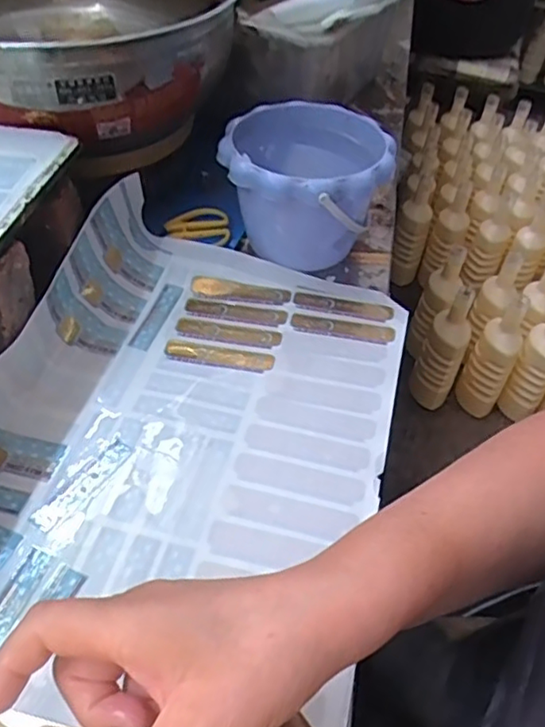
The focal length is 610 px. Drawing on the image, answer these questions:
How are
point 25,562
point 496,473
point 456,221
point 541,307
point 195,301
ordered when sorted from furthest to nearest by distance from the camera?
point 456,221
point 541,307
point 195,301
point 25,562
point 496,473

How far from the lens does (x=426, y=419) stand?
1.209 metres

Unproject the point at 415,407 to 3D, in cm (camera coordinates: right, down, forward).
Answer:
(28.5, 8.9, 122.1)

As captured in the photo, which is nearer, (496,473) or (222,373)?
(496,473)

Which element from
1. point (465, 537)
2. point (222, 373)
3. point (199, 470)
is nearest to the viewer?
point (465, 537)

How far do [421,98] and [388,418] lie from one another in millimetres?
1641

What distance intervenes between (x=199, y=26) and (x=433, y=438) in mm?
871

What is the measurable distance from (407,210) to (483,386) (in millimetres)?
514

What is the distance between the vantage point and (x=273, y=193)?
0.523 metres

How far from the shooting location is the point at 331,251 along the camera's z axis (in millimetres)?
587

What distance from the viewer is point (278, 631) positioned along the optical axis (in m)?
0.230

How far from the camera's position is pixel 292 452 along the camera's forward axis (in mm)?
460

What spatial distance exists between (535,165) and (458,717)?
70.39 inches

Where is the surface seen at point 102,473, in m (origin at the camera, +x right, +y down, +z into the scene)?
(-0.121, 0.079, 0.439)

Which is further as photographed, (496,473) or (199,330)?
(199,330)

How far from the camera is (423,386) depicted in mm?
1209

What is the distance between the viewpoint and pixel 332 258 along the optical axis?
0.598 meters

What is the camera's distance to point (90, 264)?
53.3 cm

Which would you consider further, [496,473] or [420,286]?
[420,286]

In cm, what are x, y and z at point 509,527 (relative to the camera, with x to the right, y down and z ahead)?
(11.7, 8.1, 29.7)

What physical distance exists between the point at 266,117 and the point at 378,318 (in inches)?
9.80

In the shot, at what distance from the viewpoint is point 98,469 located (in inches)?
17.37

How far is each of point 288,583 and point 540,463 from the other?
0.523ft
